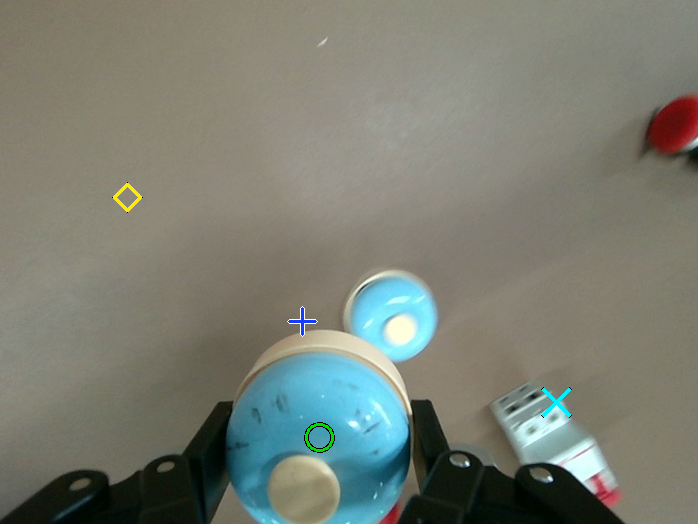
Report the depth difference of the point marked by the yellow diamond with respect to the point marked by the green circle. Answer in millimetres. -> Roughly 163 mm farther from the camera.
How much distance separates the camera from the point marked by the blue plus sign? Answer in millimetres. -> 305 mm.
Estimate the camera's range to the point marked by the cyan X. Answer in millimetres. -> 291 mm or so.
